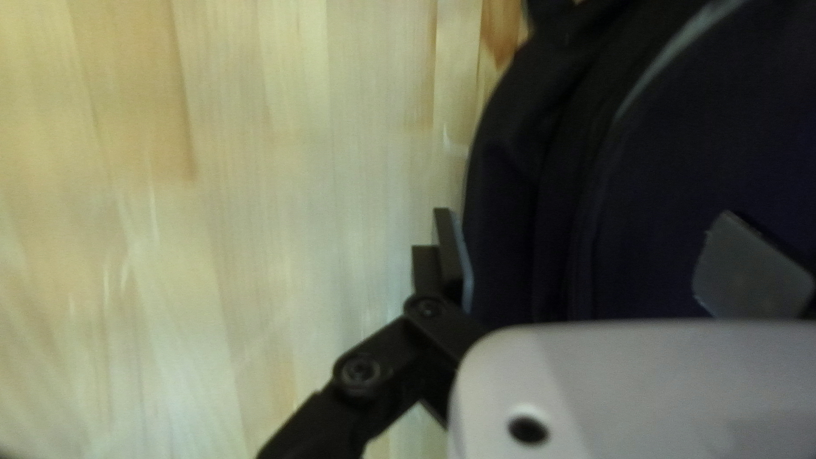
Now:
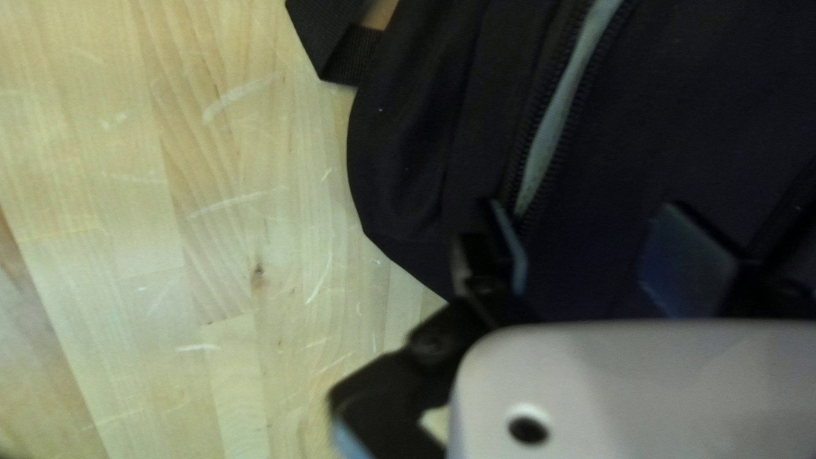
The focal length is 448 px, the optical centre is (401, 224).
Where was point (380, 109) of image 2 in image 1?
moved
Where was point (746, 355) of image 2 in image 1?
on the gripper
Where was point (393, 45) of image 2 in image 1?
moved
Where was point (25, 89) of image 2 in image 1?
out of view
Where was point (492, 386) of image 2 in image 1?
on the gripper
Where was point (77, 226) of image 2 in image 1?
out of view
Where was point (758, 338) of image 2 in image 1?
on the gripper
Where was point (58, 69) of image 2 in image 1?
out of view
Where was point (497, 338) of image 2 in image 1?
on the gripper
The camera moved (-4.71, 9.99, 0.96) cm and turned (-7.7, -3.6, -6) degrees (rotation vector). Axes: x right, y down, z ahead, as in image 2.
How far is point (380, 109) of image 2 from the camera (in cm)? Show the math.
Match in image 1: it moved, so can't triangulate
Estimated depth ≈ 18.9 cm
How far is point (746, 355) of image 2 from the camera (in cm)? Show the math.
Match in image 1: it moves with the camera, so can't triangulate
Estimated depth ≈ 7.4 cm
